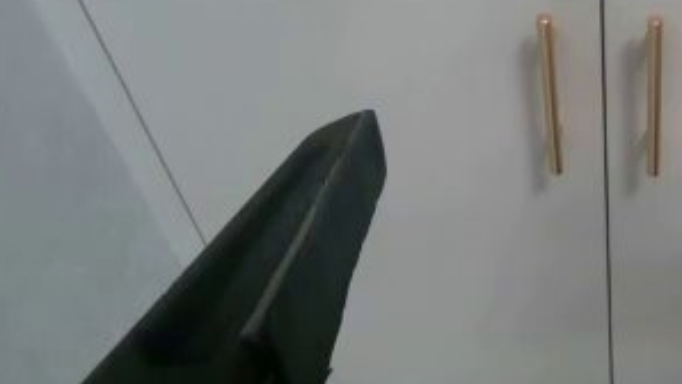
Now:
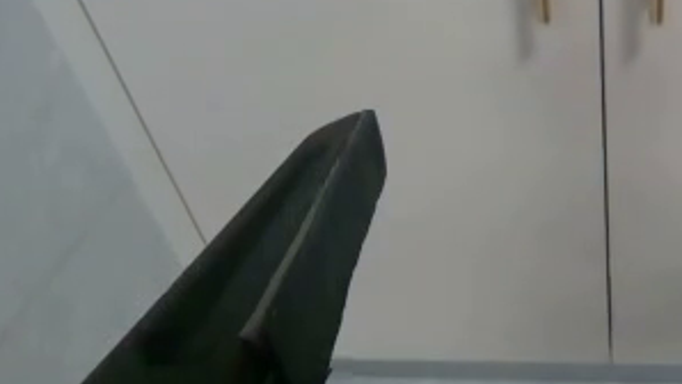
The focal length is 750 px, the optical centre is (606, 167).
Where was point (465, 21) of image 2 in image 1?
[487, 162]
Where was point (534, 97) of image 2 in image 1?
[546, 219]
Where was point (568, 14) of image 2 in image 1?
[576, 161]
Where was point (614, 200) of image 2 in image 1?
[616, 299]
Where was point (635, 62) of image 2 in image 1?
[634, 195]
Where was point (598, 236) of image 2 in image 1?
[601, 327]
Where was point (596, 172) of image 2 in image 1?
[600, 278]
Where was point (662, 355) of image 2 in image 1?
out of view
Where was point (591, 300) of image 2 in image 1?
[595, 377]
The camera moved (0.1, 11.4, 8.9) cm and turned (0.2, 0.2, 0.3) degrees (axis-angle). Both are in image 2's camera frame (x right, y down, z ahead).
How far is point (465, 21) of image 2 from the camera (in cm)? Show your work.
Same point in image 1: (487, 162)
Lens distortion: small
Corrected for the turn = (487, 162) rotated by (-0.2, -0.2, -0.3) degrees = (484, 165)
Shift in y = 165 - 21 = 144 px
Pixels from centre = 165 - 167 = -2 px
Depth = (focal length * move down - pixels from centre * move ahead) / shift = (750 * 11.4 - (-2) * 8.9) / 144 = (8550 - (-17.8)) / 144 = 8567.8 / 144 = 59.5 cm
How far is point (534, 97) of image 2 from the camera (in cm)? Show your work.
Same point in image 1: (546, 219)
Lens distortion: small
Corrected for the turn = (546, 219) rotated by (-0.2, -0.2, -0.3) degrees = (544, 222)
Shift in y = 222 - 97 = 125 px
Pixels from centre = 222 - 167 = 55 px
Depth = (focal length * move down - pixels from centre * move ahead) / shift = (750 * 11.4 - 55 * 8.9) / 125 = (8550 - 489.5) / 125 = 8060.5 / 125 = 64.5 cm
